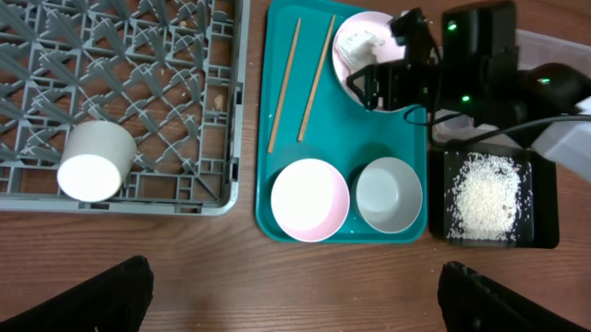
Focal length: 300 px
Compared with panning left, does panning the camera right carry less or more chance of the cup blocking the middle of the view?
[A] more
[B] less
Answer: B
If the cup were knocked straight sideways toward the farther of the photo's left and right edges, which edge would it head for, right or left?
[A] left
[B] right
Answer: B
